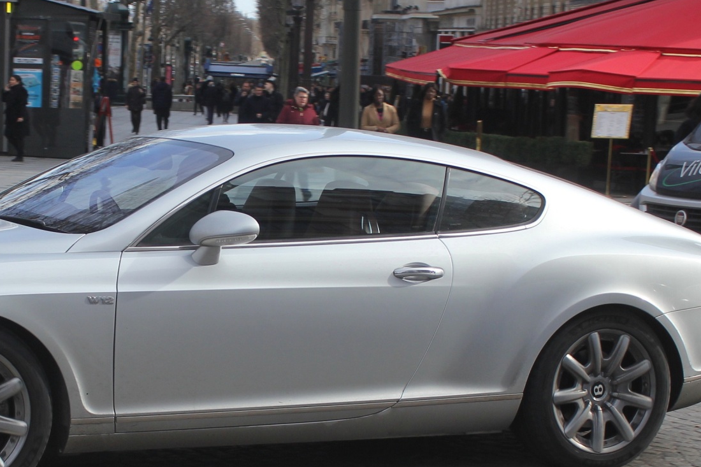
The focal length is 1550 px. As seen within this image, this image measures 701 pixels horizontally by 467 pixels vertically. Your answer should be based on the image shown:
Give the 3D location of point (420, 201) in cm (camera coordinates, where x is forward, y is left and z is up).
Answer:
(653, -29, 13)

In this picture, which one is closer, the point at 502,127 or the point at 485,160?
the point at 485,160

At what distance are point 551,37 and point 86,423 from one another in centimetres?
2368

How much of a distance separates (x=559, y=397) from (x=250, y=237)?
158 centimetres

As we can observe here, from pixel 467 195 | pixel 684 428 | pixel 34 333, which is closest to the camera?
pixel 34 333

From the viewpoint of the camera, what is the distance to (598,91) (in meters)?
36.2

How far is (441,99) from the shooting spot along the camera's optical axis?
126ft

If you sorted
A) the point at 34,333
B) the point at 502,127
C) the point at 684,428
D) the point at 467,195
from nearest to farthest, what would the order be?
the point at 34,333 < the point at 467,195 < the point at 684,428 < the point at 502,127

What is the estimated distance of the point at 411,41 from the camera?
63.2 meters

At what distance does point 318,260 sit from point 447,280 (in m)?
0.56

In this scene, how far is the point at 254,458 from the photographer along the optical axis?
6.75 m

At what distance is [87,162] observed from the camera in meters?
6.98

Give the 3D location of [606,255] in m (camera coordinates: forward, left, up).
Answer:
(6.71, -1.07, -0.10)

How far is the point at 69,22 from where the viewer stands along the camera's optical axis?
28509mm

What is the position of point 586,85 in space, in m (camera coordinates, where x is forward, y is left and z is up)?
(23.11, -3.39, 2.14)

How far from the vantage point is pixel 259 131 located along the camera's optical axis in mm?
6665

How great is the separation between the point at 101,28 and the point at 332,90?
45.4 feet

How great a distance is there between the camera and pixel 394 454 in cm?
698

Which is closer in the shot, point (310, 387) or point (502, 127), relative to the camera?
point (310, 387)

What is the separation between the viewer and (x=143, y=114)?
2582 inches

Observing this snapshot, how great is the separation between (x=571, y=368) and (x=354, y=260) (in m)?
1.11

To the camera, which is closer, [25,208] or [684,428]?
[25,208]

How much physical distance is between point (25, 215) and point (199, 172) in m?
0.81
